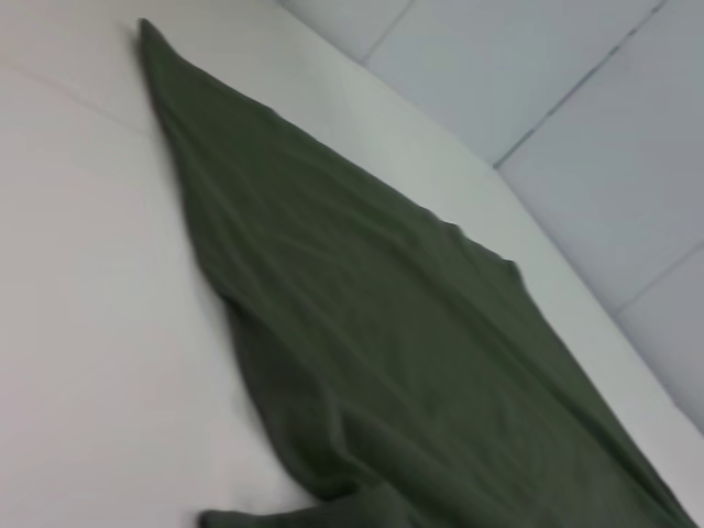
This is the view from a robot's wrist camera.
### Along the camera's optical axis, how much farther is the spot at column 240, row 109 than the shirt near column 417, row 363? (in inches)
About 3.6 inches

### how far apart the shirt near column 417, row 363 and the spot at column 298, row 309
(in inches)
About 4.1 inches

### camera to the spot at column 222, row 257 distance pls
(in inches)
About 14.4 inches

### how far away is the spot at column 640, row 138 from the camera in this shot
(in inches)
About 45.9 inches

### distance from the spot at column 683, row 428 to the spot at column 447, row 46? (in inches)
About 26.9 inches

